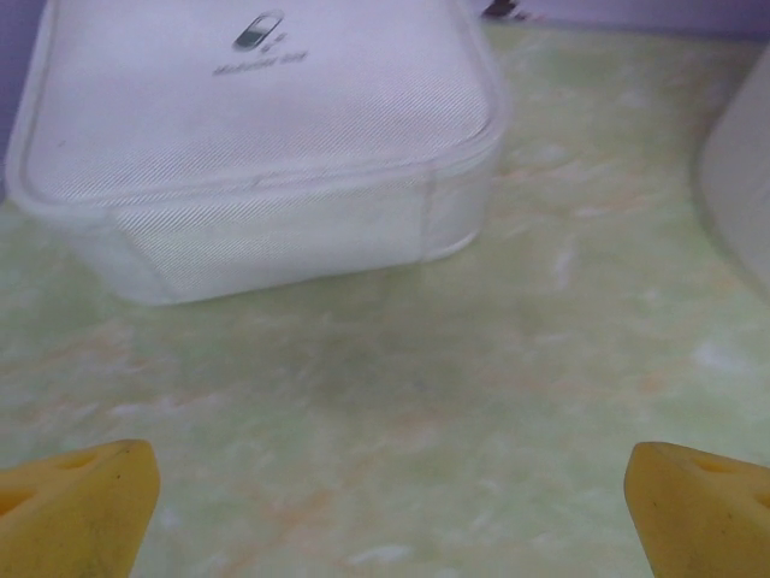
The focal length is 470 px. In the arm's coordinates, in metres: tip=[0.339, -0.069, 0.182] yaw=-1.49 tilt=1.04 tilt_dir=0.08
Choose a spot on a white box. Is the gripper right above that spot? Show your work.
White box: pixel (212, 147)
Going straight down, the gripper lands at: (384, 514)
Error right in the picture ≈ -0.089 m
Error up in the picture ≈ 0.153 m
Picture right, in the arm's axes = (cos(yaw), sin(yaw)) = (cos(-1.49), sin(-1.49)) = (0.081, -0.997)
Picture up, in the arm's axes = (-sin(yaw), cos(yaw)) = (0.997, 0.081)
Move = error right × picture right + error up × picture up = -0.089 × (0.081, -0.997) + 0.153 × (0.997, 0.081) = (0.145, 0.101) m
Goal = tip + move = (0.339, -0.069) + (0.145, 0.101) = (0.484, 0.032) m
Length of the move = √(0.145² + 0.101²) = 0.177 m
Lined up (within 0.02 m)? 0.177 ≥ 0.02, so no
